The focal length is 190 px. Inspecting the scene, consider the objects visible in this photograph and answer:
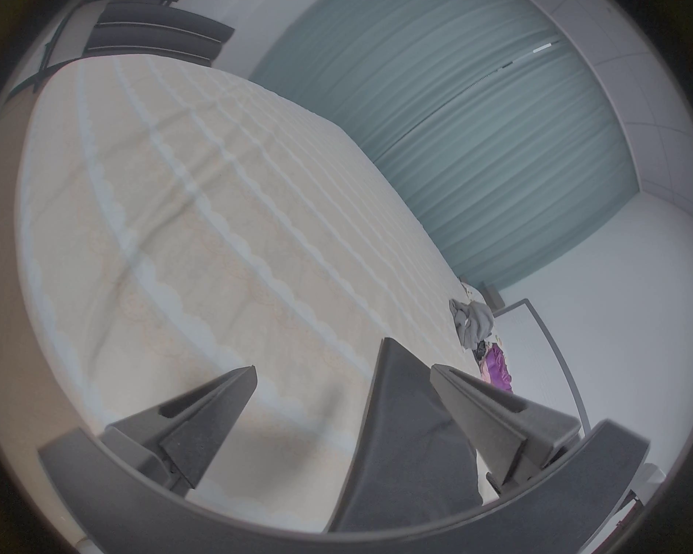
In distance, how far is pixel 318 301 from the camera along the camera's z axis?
0.625 feet

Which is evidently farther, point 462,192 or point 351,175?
point 462,192

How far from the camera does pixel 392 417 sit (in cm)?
16.3

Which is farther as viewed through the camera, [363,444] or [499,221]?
[499,221]

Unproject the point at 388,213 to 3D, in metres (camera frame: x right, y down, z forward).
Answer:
(0.145, -0.219, 0.627)

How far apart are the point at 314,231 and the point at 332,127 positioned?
1.02m

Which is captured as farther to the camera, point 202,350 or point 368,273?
point 368,273

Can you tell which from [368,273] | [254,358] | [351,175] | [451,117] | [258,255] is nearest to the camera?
[254,358]

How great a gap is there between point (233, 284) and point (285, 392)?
8.9cm

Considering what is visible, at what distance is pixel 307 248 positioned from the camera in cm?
21.8

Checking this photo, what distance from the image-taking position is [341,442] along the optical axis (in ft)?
0.41

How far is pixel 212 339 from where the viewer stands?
103 millimetres

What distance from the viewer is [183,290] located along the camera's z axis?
102mm

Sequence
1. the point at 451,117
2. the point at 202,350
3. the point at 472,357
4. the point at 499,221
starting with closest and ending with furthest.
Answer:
the point at 202,350, the point at 472,357, the point at 451,117, the point at 499,221

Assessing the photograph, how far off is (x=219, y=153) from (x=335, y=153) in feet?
1.53

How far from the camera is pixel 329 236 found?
267 mm

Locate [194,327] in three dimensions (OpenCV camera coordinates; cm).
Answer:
(-9.5, 3.2, 9.8)

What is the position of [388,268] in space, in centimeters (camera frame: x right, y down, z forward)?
(8.2, -1.6, 36.5)

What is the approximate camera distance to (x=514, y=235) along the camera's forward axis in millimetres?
1309

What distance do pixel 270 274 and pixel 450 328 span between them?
1.745 feet

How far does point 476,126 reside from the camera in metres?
1.01

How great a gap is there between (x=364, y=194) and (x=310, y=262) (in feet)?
1.26

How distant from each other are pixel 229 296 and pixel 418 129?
5.502ft
